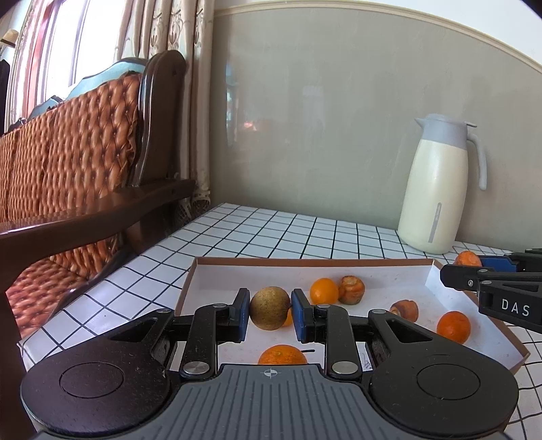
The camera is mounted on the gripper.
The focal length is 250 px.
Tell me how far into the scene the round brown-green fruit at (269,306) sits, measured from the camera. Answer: Approximately 135 mm.
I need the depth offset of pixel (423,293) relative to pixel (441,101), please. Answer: Approximately -131 mm.
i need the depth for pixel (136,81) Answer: Approximately 463 mm.
